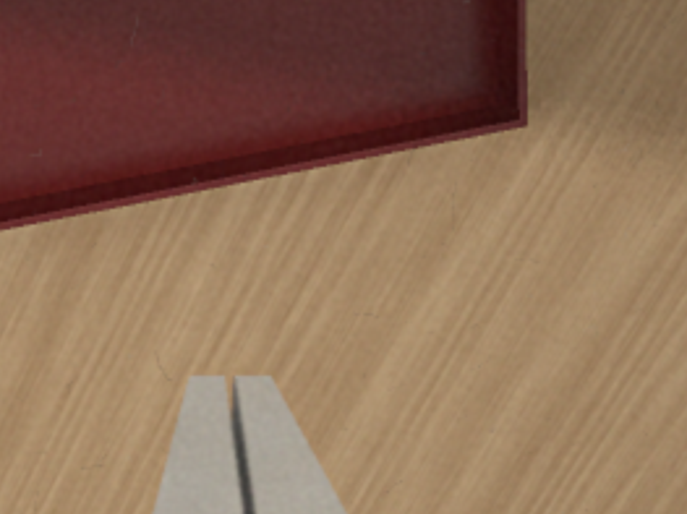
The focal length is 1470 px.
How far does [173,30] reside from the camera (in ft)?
1.333

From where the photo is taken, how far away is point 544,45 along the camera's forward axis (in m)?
0.451

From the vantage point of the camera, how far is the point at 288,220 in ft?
1.459

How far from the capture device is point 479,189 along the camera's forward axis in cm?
46.2

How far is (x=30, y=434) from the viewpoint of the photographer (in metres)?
0.443
